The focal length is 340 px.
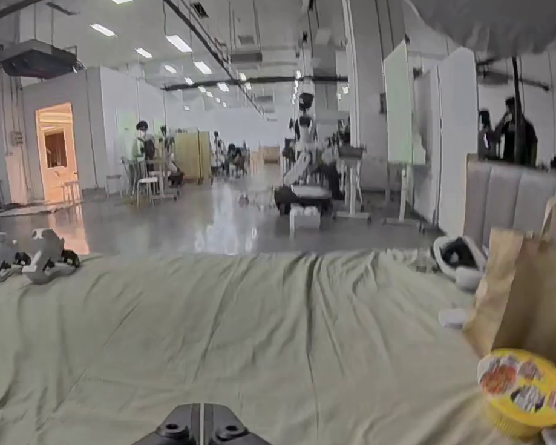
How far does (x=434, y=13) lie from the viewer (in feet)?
3.618

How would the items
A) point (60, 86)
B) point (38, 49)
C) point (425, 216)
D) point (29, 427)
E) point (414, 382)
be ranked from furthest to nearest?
1. point (60, 86)
2. point (38, 49)
3. point (425, 216)
4. point (414, 382)
5. point (29, 427)

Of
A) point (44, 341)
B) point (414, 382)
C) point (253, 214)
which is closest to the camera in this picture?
point (414, 382)

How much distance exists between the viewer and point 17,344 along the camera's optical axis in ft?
1.838

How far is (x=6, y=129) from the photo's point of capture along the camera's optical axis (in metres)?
5.711

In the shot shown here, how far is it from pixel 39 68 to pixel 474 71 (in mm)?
7457

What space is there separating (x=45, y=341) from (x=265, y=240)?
9.207 ft

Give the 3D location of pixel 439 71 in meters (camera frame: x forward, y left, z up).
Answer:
(3.219, -1.734, 1.580)

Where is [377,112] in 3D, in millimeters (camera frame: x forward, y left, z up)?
(5786, -1783, 1917)

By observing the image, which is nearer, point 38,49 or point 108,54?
point 38,49

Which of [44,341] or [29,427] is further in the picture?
[44,341]

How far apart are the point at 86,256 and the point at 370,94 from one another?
5660mm

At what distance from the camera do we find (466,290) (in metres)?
0.890

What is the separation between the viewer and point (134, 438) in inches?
14.87

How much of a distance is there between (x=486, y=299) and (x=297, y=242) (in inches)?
106.22

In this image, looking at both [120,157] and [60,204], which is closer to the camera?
[60,204]

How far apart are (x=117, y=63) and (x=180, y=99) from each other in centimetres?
174.8

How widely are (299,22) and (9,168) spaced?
714.6cm

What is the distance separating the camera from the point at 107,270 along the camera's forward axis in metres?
1.052

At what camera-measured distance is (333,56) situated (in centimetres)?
685.7

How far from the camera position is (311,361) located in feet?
1.956

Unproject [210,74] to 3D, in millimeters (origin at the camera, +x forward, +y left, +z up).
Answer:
(7171, 1364, 3309)

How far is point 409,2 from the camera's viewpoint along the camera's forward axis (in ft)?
3.682
